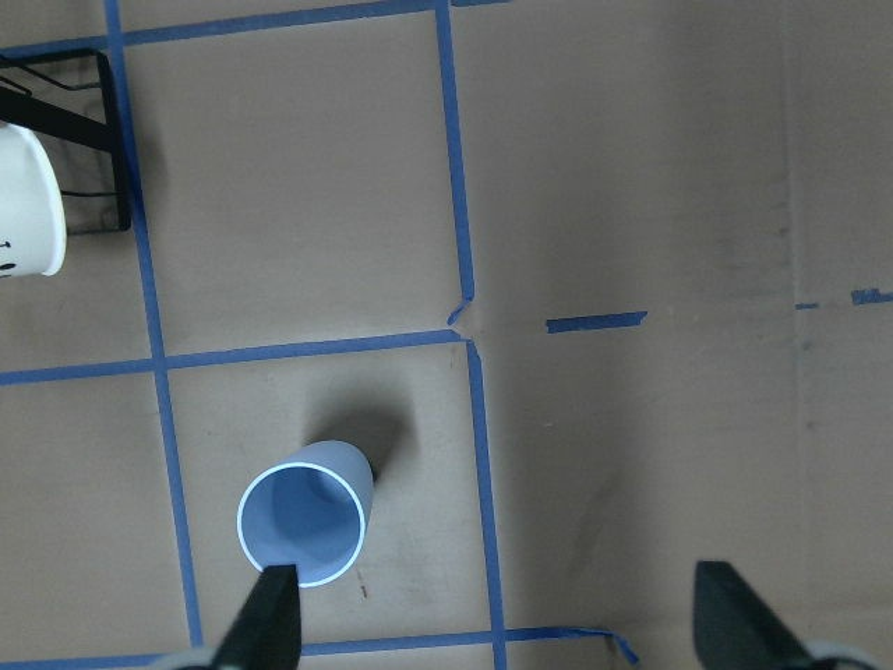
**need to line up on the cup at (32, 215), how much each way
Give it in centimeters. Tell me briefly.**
Move the gripper 25.5 cm left and 10.5 cm up.

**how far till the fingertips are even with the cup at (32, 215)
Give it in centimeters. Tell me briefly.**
22.6 cm forward.

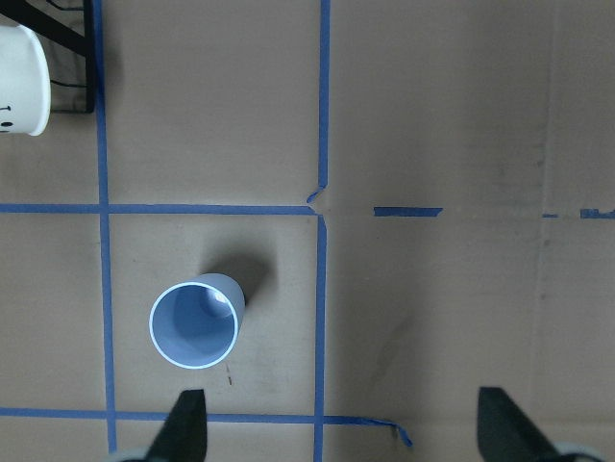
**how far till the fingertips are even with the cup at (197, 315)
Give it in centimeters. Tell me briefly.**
31.9 cm forward.

